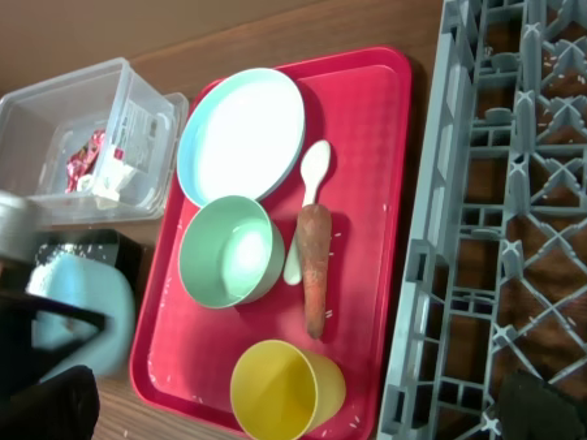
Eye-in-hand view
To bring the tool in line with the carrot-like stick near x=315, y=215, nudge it right.
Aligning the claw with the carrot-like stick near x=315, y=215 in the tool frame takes 1 in right and 3 in down.
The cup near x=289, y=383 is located 12 in from the end effector's fingertips.
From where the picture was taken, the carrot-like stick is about 16 in away.
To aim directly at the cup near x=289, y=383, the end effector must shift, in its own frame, down.
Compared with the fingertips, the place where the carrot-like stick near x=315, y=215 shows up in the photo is higher.
